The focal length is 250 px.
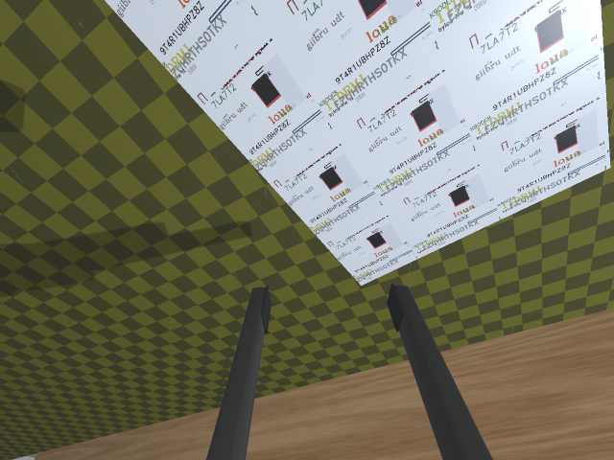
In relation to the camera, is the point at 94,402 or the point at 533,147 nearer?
the point at 533,147

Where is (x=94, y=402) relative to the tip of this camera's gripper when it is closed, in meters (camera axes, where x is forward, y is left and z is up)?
(0.290, 0.365, -0.254)

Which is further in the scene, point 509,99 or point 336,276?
point 336,276

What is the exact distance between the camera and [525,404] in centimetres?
38.3

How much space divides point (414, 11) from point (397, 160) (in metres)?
0.08

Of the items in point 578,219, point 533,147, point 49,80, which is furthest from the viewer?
point 578,219

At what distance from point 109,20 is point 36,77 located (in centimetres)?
6.2

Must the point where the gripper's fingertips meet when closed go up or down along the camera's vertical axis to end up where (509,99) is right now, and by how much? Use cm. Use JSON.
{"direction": "up", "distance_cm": 11.6}

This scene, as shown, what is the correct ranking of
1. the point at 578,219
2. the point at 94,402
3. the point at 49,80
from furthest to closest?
the point at 94,402
the point at 578,219
the point at 49,80

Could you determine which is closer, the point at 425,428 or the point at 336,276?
the point at 336,276

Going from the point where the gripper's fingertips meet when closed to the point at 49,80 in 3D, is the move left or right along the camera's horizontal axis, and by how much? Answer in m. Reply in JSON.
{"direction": "left", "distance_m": 0.169}

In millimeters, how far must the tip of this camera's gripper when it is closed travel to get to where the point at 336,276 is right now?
125

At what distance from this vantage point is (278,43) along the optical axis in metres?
0.14

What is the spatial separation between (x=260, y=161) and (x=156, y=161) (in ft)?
0.25

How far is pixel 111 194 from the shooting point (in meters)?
0.20

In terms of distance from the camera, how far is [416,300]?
27.0 centimetres

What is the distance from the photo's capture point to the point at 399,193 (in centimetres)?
19.7

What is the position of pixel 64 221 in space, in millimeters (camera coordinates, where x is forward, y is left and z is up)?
(213, 206, 7)

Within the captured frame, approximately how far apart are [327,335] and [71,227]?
0.28 m

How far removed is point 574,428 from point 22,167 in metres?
0.68

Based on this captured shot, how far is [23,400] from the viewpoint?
0.41 meters

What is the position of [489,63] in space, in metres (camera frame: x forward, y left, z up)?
(0.148, -0.108, 0.099)

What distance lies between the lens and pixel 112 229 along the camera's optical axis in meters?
0.22

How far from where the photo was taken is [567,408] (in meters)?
0.36

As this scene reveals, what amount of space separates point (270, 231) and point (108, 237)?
14.4cm

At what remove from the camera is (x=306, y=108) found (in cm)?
16.2

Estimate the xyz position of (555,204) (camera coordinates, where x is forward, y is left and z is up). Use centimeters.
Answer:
(20.3, -20.1, 2.1)
